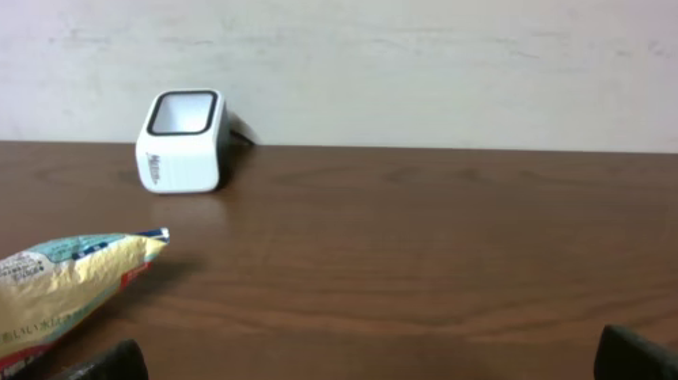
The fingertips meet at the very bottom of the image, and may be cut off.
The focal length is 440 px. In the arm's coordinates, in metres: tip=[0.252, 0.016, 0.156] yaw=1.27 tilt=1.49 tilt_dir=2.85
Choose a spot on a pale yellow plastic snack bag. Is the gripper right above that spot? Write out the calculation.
Pale yellow plastic snack bag: at (7, 310)
Spot straight below the gripper: below the picture
Offset right in the picture: about -0.203 m
Offset up in the picture: about 0.122 m
Picture right, in the arm's axes = (cos(yaw), sin(yaw)) = (cos(1.27), sin(1.27)) = (0.296, 0.955)
Picture up, in the arm's axes = (-sin(yaw), cos(yaw)) = (-0.955, 0.296)
Move = offset right * picture right + offset up * picture up = -0.203 * (0.296, 0.955) + 0.122 * (-0.955, 0.296) = (-0.177, -0.158) m
Target = tip + move = (0.252, 0.016) + (-0.177, -0.158) = (0.075, -0.142) m
Distance to move = sqrt((-0.177)^2 + (-0.158)^2) = 0.237 m
Lined up (within 0.02 m)? 0.237 >= 0.02, so no
